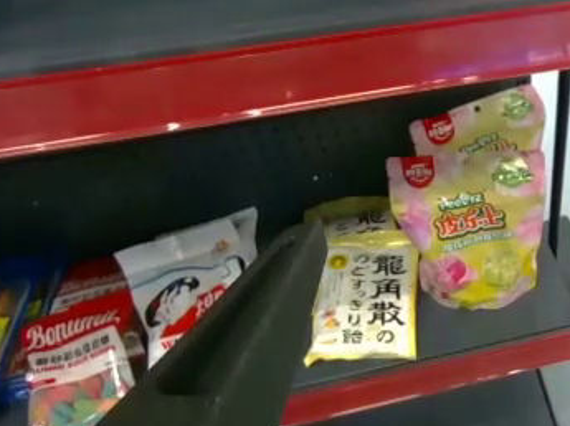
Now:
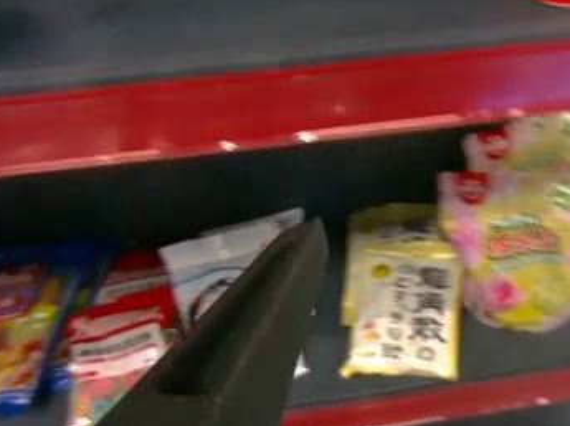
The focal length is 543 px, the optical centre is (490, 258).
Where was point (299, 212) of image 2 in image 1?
[254, 211]
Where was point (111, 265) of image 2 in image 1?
[64, 274]
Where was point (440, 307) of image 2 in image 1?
[397, 292]
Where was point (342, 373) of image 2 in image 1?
[305, 361]
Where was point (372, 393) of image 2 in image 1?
[335, 378]
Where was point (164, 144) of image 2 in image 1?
[100, 128]
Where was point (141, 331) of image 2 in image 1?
[98, 336]
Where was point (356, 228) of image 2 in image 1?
[311, 223]
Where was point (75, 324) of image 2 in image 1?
[29, 334]
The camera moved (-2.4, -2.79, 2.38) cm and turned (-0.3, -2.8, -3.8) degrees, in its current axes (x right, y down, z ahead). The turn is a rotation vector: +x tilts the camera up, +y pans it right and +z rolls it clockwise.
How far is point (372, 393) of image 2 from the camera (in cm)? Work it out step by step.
Same point in image 1: (335, 378)
Lens distortion: small
Without the rotation = (335, 378) rotated by (0.3, 2.8, 3.8) degrees = (356, 364)
Disparity in y = 364 - 393 = -29 px
Pixels from centre = 364 - 258 = 106 px
Depth = (focal length × move down - pixels from centre × move ahead) / disparity = (543 × (-2.79) - 106 × 2.38) / (-29) = (-1514.97 - 252.28) / (-29) = -1767.25 / (-29) = 60.9 cm
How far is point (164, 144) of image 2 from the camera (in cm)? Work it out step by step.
Same point in image 1: (100, 128)
Lens distortion: small
Without the rotation = (100, 128) rotated by (0.3, 2.8, 3.8) degrees = (148, 105)
Disparity in y = 105 - 144 = -39 px
Pixels from centre = 105 - 258 = -153 px
Depth = (focal length × move down - pixels from centre × move ahead) / disparity = (543 × (-2.79) - (-153) × 2.38) / (-39) = (-1514.97 - (-364.14)) / (-39) = -1150.83 / (-39) = 29.5 cm
